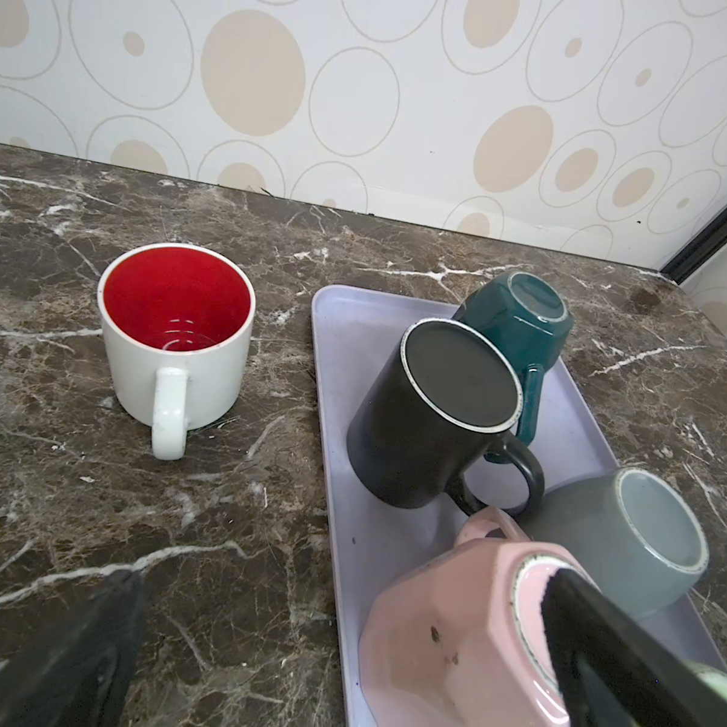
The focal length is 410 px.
Input: Left or right of the claw is the pink mug at (445, 635)?
[A] right [B] left
Output: A
Input: Robot, how far forward along the gripper's pointing direction is the pink mug at (445, 635) from your fingertips?
[A] 7.0 cm [B] 3.3 cm [C] 14.9 cm [D] 31.9 cm
Output: B
